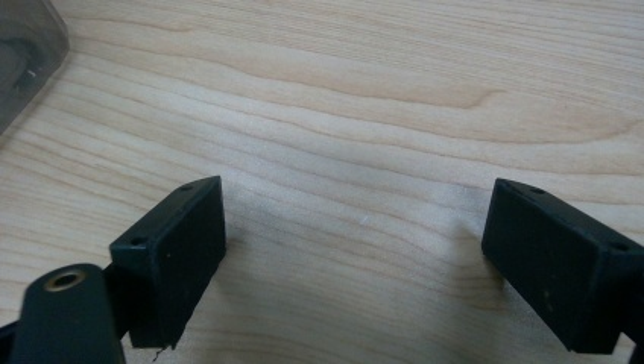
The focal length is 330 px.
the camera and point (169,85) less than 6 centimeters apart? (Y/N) N
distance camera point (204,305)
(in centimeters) around 9.3 centimeters
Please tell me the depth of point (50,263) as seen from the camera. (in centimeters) around 9.9 centimeters
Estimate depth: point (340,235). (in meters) around 0.103 meters
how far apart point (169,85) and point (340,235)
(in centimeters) around 9.2 centimeters
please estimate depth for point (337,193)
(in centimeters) around 11.0 centimeters
